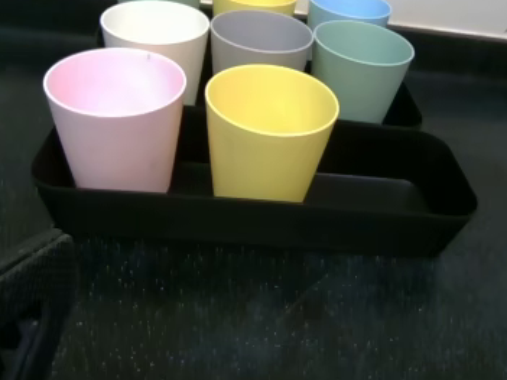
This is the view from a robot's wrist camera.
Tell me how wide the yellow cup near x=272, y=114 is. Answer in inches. ~2.6 in
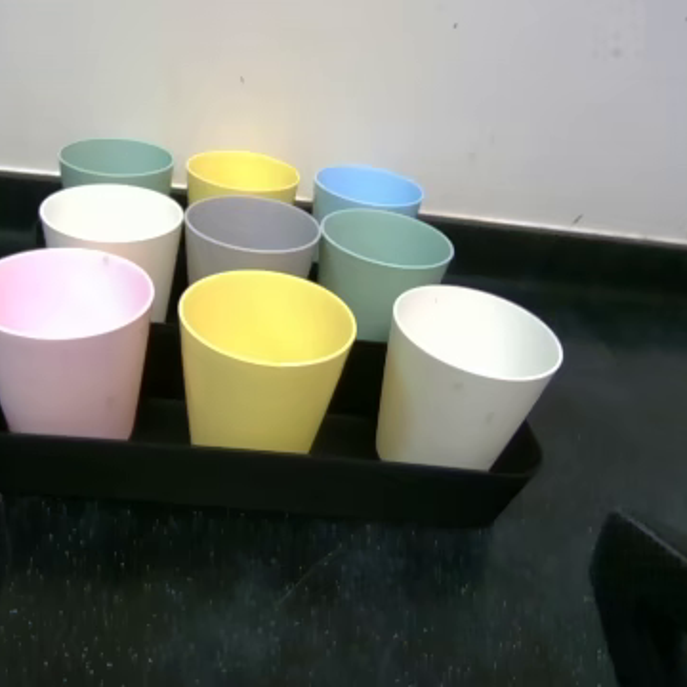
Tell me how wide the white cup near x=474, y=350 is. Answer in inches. ~2.6 in
